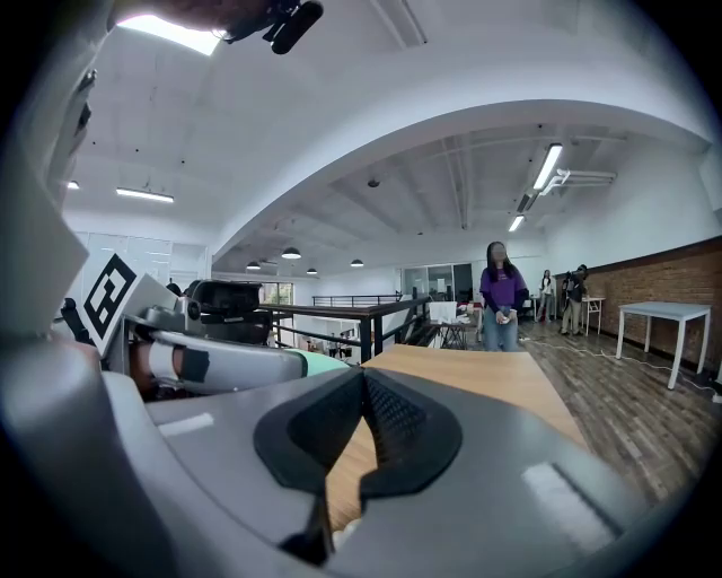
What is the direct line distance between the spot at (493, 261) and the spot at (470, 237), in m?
4.347

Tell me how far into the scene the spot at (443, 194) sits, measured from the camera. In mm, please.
3655

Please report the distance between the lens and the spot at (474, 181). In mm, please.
3002

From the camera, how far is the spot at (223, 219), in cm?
296.5

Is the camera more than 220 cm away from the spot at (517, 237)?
Yes.

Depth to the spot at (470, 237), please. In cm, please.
503.6

